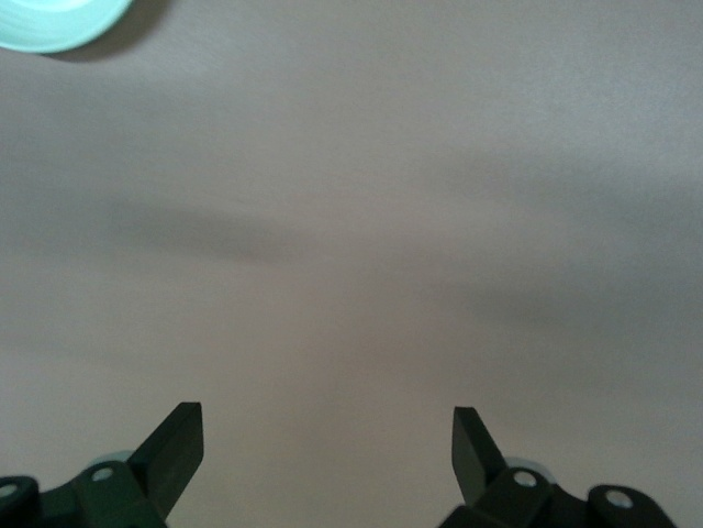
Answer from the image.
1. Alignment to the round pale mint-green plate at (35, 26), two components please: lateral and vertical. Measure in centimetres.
left 21.8; up 22.2
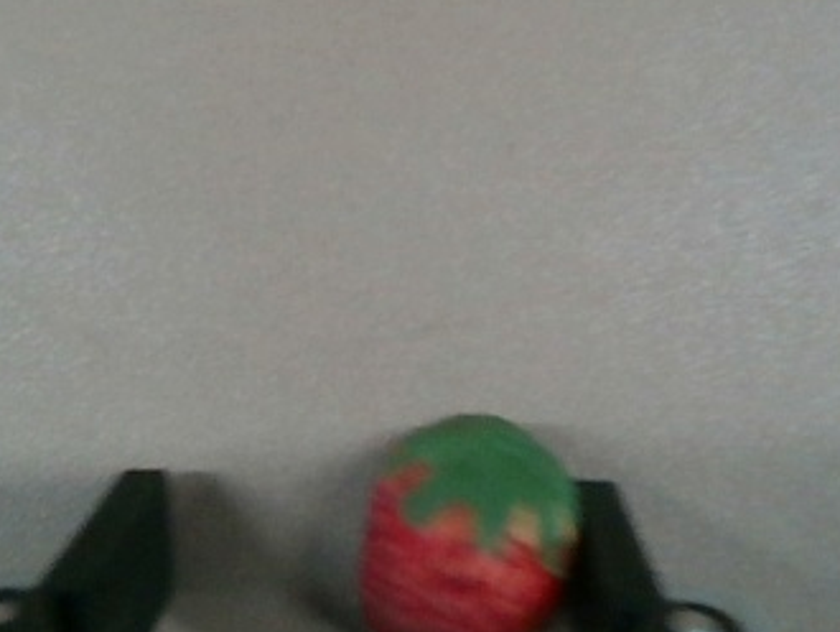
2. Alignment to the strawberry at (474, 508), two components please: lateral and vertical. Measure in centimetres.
right 1.7; up 2.1
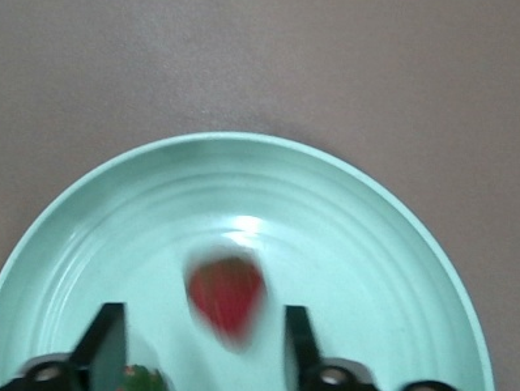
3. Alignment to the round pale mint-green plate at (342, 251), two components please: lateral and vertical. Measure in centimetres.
right 5.5; up 1.9
